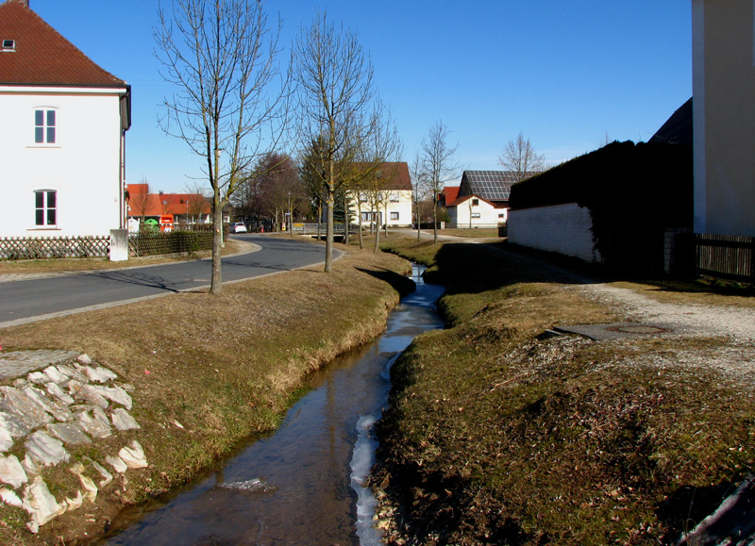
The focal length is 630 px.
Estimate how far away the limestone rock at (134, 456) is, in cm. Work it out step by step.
Endpoints: (131, 442), (147, 466)
Real size ≈ 30.0 cm
Size in the image = √((147 - 131)² + (466 - 442)²) = 29 px
Distance = focal length · real size / size in the image = 630 · 30.0 / 29 = 651.7 cm
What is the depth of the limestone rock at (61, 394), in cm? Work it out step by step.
Endpoints: (46, 383), (71, 404)
Real size ≈ 35.0 cm
Size in the image = √((71 - 46)² + (404 - 383)²) = 33 px
Distance = focal length · real size / size in the image = 630 · 35.0 / 33 = 668.2 cm
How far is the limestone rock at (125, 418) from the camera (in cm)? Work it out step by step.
Endpoints: (116, 408), (137, 429)
Real size ≈ 33.2 cm
Size in the image = √((137 - 116)² + (429 - 408)²) = 30 px
Distance = focal length · real size / size in the image = 630 · 33.2 / 30 = 697.2 cm
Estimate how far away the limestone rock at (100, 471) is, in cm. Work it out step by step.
Endpoints: (83, 456), (101, 488)
Real size ≈ 36.1 cm
Size in the image = √((101 - 83)² + (488 - 456)²) = 37 px
Distance = focal length · real size / size in the image = 630 · 36.1 / 37 = 614.7 cm
